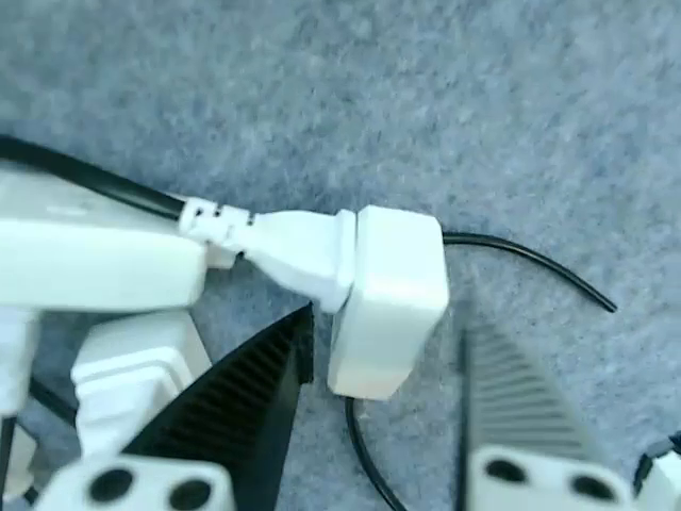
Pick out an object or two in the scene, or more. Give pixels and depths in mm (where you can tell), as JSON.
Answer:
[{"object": "white plug", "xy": [298, 250], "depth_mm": 109}, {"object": "black cord", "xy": [97, 181]}]

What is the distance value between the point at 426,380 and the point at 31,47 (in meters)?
0.150

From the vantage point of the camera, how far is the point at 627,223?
0.151m

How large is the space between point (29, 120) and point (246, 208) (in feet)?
0.176

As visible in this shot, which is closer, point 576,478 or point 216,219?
point 576,478

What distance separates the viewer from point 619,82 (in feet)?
0.418

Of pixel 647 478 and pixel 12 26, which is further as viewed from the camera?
pixel 647 478

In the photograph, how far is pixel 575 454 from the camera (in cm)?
7.9

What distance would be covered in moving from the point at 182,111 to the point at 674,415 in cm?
23.2

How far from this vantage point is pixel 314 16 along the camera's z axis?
10.9 centimetres

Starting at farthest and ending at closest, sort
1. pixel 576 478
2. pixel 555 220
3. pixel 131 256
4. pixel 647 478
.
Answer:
pixel 647 478
pixel 555 220
pixel 131 256
pixel 576 478

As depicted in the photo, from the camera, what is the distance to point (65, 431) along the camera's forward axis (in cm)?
16.2

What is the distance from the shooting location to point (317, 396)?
0.170m

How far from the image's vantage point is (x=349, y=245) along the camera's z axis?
11.0 cm

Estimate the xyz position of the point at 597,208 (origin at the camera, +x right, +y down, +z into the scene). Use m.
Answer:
(0.078, -0.015, 0.147)

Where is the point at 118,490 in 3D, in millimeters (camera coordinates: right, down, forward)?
(-33, 34, 71)

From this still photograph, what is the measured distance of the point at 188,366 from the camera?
0.134m

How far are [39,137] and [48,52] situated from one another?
0.020 m
